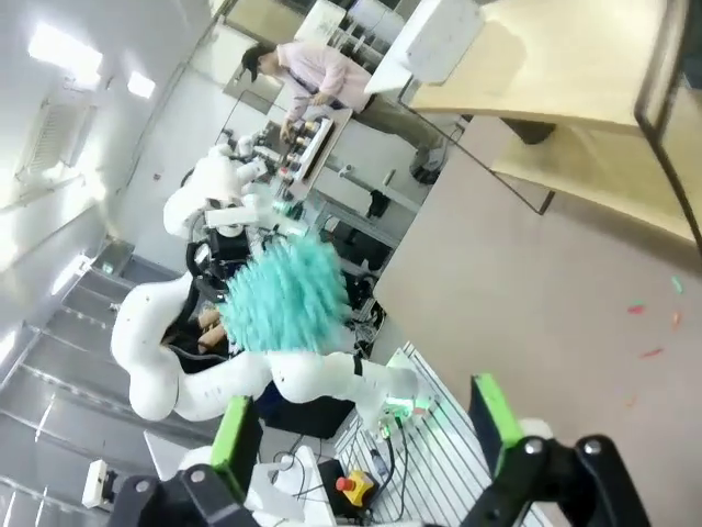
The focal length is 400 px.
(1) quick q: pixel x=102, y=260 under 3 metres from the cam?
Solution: no
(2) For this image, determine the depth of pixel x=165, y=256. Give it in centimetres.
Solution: 541.5
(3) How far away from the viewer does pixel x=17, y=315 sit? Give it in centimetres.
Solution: 265.9
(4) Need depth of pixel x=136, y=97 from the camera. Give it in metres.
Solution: 3.547
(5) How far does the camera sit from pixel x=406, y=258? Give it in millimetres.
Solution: 1047
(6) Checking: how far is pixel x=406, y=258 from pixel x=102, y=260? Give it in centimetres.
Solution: 450.3
